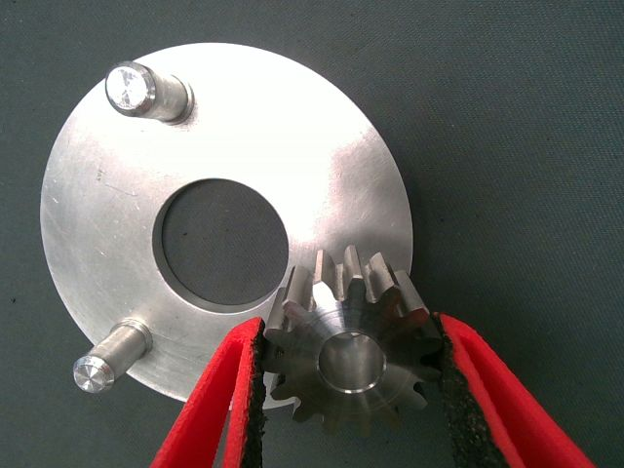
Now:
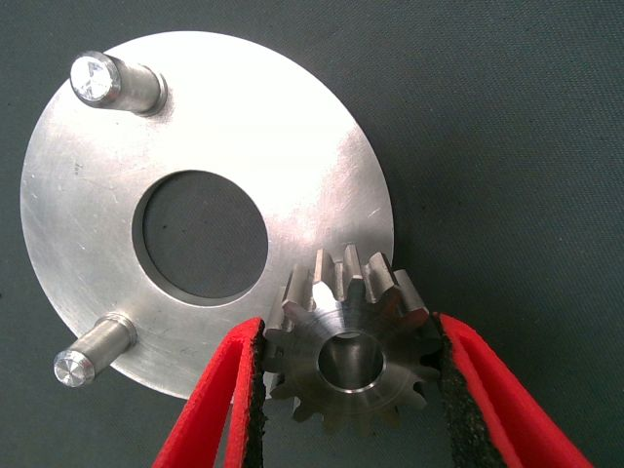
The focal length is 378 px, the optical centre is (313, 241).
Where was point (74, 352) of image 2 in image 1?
[94, 357]
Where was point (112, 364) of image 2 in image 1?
[128, 370]
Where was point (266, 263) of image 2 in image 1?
[286, 272]
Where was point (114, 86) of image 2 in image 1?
[149, 95]
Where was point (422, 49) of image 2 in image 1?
[445, 67]
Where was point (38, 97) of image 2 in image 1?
[63, 103]
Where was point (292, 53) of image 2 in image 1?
[318, 67]
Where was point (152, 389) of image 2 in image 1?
[166, 395]
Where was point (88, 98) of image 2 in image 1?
[123, 107]
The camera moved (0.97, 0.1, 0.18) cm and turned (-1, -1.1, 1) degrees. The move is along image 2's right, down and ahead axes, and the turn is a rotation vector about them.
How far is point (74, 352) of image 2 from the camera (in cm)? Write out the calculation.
Same point in image 1: (94, 357)
Lens distortion: small
With the camera's turn undone = (94, 357) rotated by (1, 1.1, -1) degrees = (107, 352)
Disparity in x = 107 - 74 = 33 px
Pixels from centre = 107 - 313 = -206 px
Depth = (focal length · move right - pixels from centre · move ahead) / disparity = (378 · 0.97 - (-206) · 0.18) / 33 = (366.66 - (-37.08)) / 33 = 403.74 / 33 = 12.2 cm
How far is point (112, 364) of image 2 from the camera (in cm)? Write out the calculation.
Same point in image 1: (128, 370)
Lens distortion: small
With the camera's turn undone = (128, 370) rotated by (1, 1.1, -1) degrees = (140, 365)
Disparity in x = 140 - 112 = 28 px
Pixels from centre = 140 - 313 = -173 px
Depth = (focal length · move right - pixels from centre · move ahead) / disparity = (378 · 0.97 - (-173) · 0.18) / 28 = (366.66 - (-31.14)) / 28 = 397.8 / 28 = 14.2 cm
